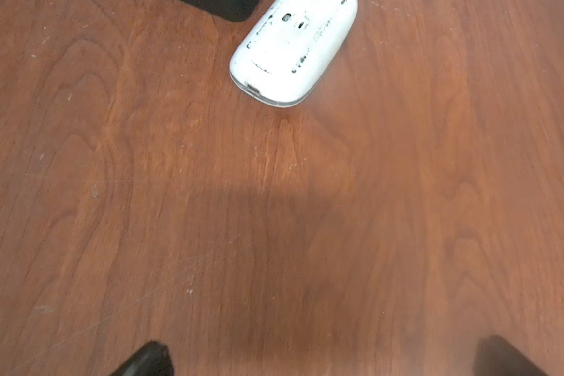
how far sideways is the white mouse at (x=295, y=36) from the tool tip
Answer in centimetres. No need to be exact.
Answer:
Left 2 centimetres.
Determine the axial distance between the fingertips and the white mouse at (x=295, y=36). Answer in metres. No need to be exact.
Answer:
0.17 metres.
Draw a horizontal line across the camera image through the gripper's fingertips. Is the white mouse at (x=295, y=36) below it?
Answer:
No.
